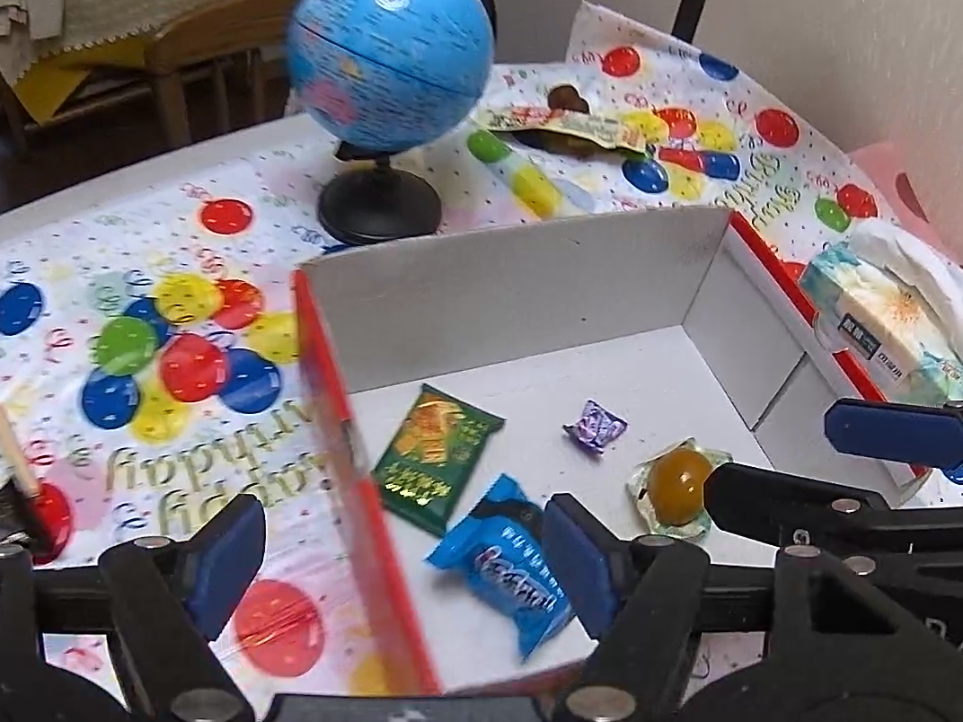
**Question:** If you reflected this image in a mirror held along its side edge, would the reflection show the tissue pack to the right or left of the blue packet at (493, 549)?
**Answer:** left

**Question:** From the camera's view, to catch the tissue pack before it topples sideways into the green cracker packet at (423, 471), put the support on its right or left side?
**Answer:** left

